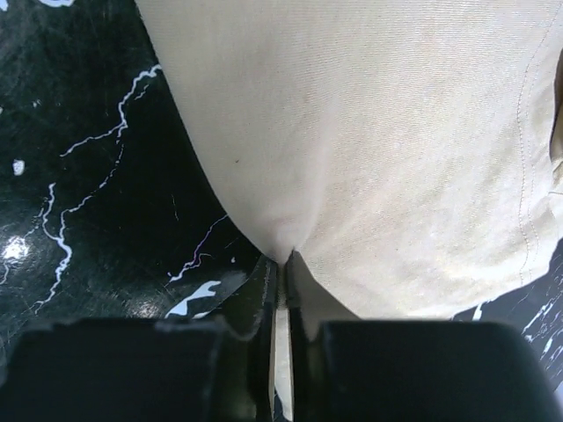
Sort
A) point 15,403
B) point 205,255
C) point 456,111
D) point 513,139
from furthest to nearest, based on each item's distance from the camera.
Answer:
point 513,139
point 456,111
point 205,255
point 15,403

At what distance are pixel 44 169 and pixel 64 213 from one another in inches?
0.58

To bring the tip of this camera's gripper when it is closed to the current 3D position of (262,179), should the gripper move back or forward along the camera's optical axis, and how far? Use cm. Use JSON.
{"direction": "back", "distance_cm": 1.9}

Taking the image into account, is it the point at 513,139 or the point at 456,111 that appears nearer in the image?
the point at 456,111

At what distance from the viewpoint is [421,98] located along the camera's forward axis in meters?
0.15

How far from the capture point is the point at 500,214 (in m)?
0.20

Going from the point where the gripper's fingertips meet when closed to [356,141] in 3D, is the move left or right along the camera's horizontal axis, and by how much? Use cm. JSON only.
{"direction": "right", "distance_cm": 3.1}

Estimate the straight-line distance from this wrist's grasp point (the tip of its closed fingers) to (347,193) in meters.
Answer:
0.04

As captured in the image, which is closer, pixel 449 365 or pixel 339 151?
pixel 449 365

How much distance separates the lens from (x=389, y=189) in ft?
0.52

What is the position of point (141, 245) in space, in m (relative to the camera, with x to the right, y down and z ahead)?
(-0.051, 0.011, 0.123)

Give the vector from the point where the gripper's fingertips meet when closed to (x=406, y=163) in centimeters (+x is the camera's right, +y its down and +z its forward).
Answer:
(5.8, -4.3, 0.9)

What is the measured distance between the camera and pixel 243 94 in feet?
0.38

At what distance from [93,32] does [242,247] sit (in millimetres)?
88

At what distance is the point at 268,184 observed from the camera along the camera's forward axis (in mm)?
131

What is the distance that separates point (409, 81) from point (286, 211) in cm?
7.4

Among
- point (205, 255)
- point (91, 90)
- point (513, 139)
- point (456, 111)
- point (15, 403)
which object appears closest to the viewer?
point (15, 403)

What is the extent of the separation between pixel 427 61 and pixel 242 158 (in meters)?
0.09

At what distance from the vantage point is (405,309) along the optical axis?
195mm

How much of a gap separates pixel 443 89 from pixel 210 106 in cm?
10.3

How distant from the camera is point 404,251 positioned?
17.8 cm

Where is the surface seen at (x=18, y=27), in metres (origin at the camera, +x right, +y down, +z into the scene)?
(-0.067, -0.047, 0.086)

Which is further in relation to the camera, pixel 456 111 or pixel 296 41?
pixel 456 111

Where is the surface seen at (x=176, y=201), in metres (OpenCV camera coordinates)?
(-0.039, -0.005, 0.123)

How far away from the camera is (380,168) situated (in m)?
0.15

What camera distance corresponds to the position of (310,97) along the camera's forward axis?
125mm

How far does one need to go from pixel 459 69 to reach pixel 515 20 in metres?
0.03
